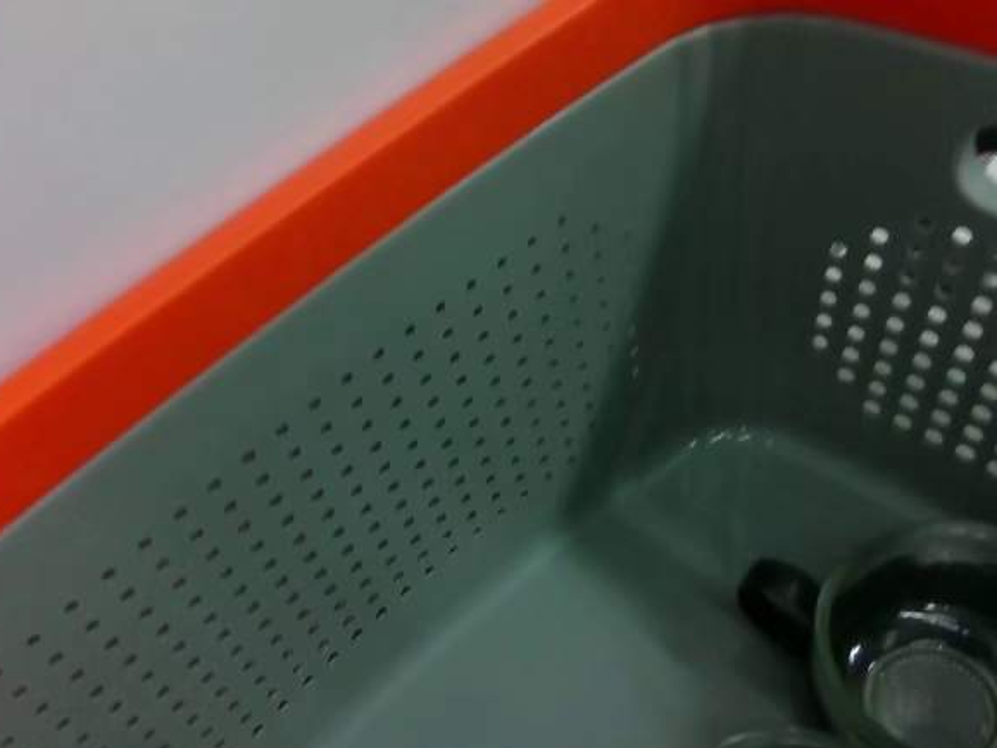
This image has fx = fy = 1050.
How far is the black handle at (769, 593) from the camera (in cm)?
30.7
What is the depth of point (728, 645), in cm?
33.6
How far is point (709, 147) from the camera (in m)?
0.283
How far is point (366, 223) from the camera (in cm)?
23.1
